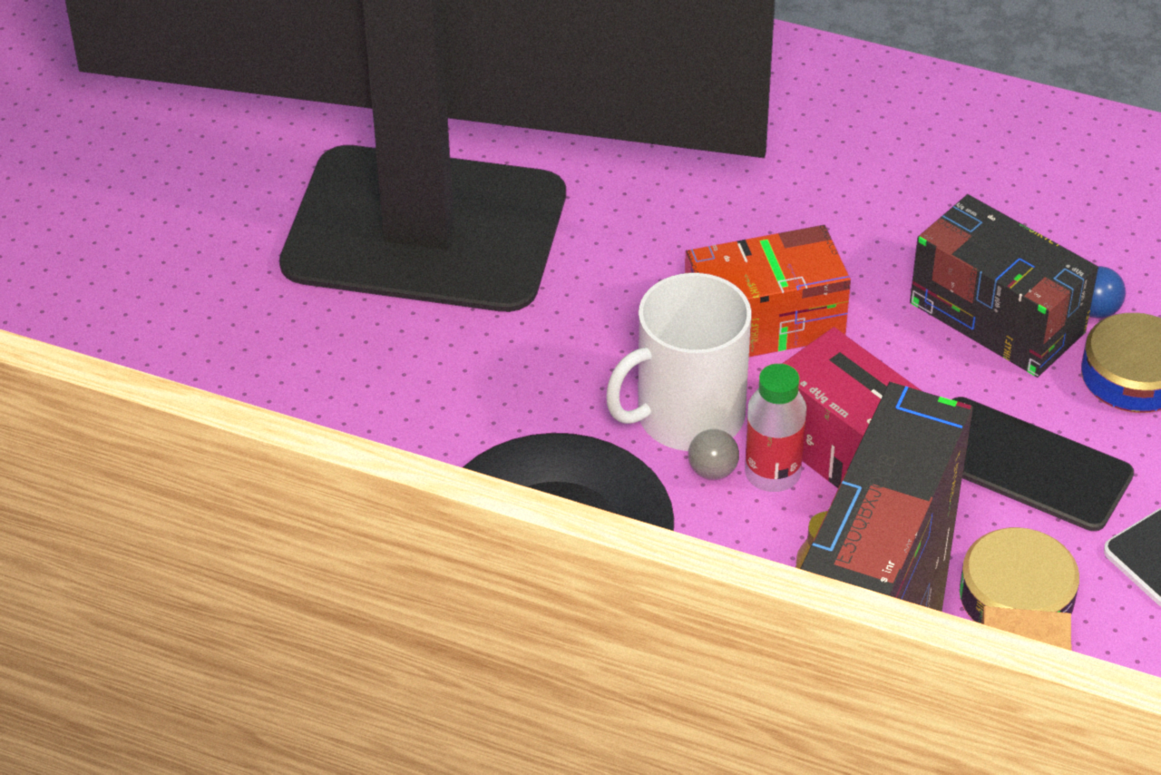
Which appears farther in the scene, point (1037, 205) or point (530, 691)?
point (1037, 205)

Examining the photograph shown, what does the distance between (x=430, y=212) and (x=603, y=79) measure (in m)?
0.203

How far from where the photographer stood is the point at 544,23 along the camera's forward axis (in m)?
2.002

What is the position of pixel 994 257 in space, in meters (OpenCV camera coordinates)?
(0.329, -0.103, 2.059)

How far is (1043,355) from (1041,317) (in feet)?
0.138

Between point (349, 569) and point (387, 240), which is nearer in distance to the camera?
point (349, 569)

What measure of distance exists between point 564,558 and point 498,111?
0.879 metres

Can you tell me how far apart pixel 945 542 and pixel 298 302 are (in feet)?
2.157

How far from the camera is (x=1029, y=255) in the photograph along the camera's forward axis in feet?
6.759

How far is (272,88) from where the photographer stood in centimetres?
210.9

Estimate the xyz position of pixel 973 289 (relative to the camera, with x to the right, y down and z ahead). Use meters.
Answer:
(0.314, -0.078, 2.065)

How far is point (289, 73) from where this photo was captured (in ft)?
6.865

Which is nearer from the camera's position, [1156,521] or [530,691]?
[530,691]

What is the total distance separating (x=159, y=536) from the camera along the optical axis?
1.380m

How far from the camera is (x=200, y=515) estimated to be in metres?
1.351

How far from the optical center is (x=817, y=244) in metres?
2.082

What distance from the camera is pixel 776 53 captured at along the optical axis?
92.60 inches
